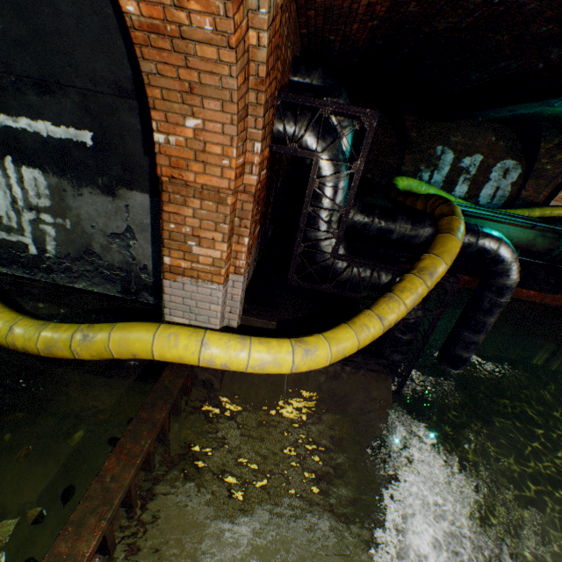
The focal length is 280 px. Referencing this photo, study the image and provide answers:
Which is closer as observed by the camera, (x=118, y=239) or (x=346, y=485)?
(x=346, y=485)

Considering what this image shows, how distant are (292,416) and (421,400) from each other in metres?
5.44

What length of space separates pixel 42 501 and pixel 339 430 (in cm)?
298

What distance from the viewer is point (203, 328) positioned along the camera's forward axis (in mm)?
3164

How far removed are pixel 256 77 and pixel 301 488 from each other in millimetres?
3919

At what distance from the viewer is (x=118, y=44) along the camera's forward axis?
2494 mm

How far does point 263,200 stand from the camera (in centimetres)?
449

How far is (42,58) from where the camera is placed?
2.68m

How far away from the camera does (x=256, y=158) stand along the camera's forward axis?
262 centimetres

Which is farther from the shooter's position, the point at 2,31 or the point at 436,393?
the point at 436,393

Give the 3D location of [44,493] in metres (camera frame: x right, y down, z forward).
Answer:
(-2.13, 1.92, 2.53)

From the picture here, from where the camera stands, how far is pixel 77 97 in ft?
9.43

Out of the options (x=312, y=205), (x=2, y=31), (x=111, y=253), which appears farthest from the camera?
(x=312, y=205)

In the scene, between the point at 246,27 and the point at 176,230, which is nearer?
the point at 246,27

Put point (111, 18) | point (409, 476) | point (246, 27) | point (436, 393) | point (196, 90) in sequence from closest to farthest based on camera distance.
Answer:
point (246, 27) → point (196, 90) → point (111, 18) → point (436, 393) → point (409, 476)

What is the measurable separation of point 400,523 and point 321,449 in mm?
6426

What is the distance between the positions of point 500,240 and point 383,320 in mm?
3373

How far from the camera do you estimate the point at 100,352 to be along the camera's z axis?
307 centimetres

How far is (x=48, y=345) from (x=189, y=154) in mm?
2687

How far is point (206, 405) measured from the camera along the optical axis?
11.2 feet

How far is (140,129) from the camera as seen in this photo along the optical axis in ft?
9.76

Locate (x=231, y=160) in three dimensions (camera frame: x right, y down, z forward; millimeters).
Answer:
(-421, -1024, 2383)

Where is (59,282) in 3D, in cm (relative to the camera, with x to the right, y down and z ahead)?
(-322, 2, 409)
